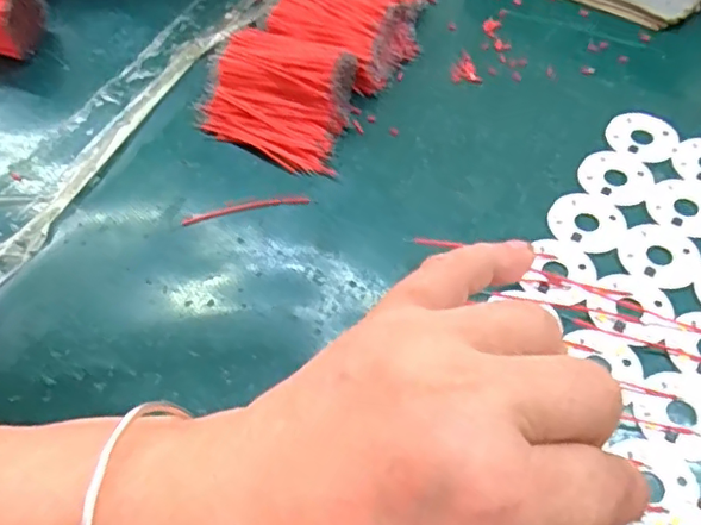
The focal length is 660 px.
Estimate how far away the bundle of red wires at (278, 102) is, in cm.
32.4
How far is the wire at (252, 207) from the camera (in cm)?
29.9
